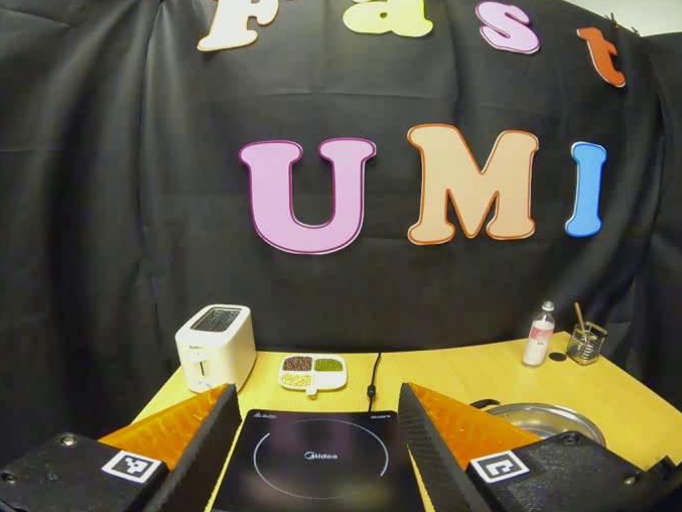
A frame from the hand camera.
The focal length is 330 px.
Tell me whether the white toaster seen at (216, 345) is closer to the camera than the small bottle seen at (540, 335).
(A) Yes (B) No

A

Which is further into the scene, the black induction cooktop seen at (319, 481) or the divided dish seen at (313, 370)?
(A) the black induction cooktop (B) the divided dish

B

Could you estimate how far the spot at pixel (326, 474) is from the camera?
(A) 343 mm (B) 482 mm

A

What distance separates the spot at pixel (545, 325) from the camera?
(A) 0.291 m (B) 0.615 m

B

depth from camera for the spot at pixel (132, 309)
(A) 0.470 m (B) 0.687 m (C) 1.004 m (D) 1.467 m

B

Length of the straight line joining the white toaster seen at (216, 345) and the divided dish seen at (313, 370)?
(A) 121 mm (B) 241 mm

B

